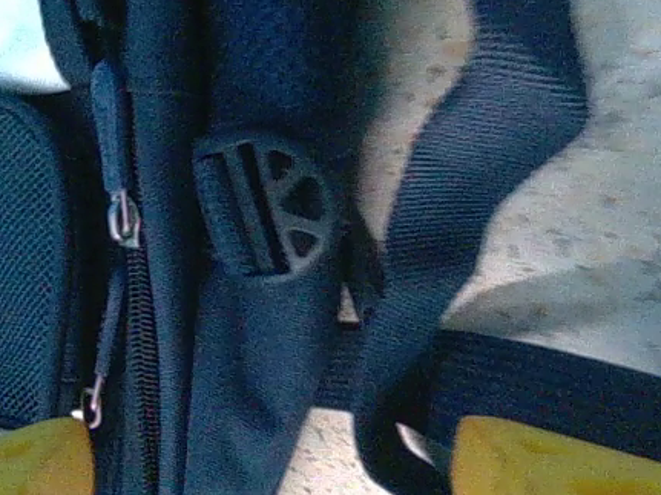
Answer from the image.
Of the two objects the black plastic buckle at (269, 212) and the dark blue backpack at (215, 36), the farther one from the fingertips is the dark blue backpack.
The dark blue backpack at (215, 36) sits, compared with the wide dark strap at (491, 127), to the left in the photo.
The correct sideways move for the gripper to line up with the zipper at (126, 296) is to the left.
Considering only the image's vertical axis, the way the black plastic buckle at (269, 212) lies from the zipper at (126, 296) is up.
